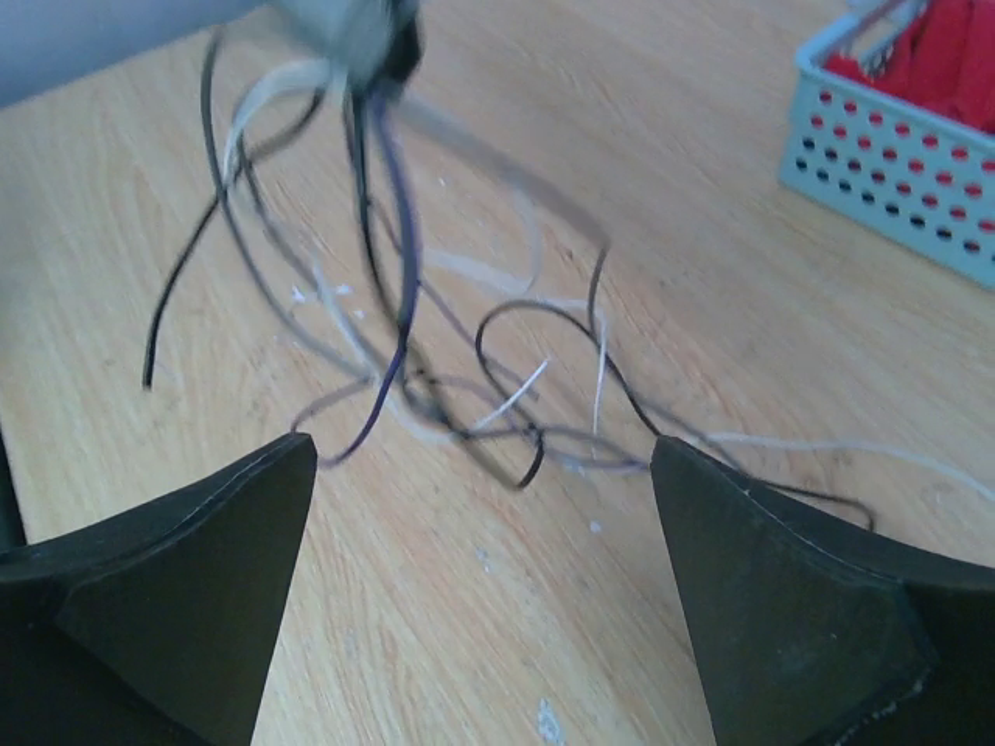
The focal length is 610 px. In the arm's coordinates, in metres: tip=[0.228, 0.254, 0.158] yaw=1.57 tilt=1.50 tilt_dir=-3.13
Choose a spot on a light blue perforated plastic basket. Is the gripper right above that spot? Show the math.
Light blue perforated plastic basket: at (907, 171)
Going straight down, the gripper lands at: (529, 614)
Offset right in the image ~ 0.216 m
Offset up in the image ~ 0.212 m
Image right, in the arm's axes = (cos(yaw), sin(yaw)) = (cos(1.57), sin(1.57)) = (0.001, 1.000)
Image up, in the arm's axes = (-sin(yaw), cos(yaw)) = (-1.000, 0.001)
Move = offset right * image right + offset up * image up = 0.216 * (0.001, 1.000) + 0.212 * (-1.000, 0.001) = (-0.212, 0.216) m
Target = tip + move = (0.228, 0.254) + (-0.212, 0.216) = (0.016, 0.470) m
Length of the move = sqrt((-0.212)**2 + 0.216**2) = 0.303 m
Lined up (within 0.02 m)? 0.303 >= 0.02, so no
